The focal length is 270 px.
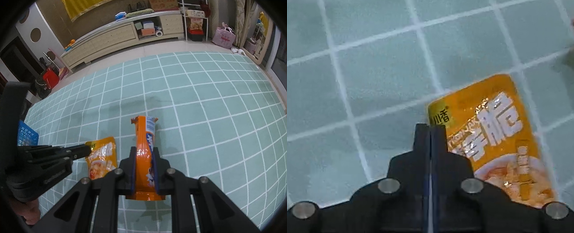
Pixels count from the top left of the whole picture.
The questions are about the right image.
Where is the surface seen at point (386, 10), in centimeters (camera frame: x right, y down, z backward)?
(-2.5, -6.0, -14.6)

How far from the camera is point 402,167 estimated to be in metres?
0.092

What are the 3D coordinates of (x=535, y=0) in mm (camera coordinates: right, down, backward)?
(71, -75, -161)

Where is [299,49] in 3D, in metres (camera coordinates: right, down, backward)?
(-0.074, -0.035, -0.138)

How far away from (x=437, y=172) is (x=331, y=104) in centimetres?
7.9

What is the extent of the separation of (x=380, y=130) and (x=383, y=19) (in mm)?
62

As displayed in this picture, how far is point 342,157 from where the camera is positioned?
0.142 m

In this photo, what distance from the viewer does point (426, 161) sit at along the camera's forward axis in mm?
95

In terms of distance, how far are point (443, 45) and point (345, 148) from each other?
79 millimetres

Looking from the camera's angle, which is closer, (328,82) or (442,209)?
(442,209)

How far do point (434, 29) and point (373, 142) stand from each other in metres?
0.072

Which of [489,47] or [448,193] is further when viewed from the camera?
[489,47]

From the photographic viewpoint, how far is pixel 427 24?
0.150 meters

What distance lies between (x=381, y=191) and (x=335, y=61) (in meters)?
0.089

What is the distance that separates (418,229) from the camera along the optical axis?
0.230 ft

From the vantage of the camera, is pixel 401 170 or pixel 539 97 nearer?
pixel 401 170

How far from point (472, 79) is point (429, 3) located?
0.051 meters

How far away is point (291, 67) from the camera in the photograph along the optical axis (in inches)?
5.42

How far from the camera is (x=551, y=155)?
6.39 inches

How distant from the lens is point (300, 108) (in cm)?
13.8

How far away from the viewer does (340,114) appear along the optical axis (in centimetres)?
14.1
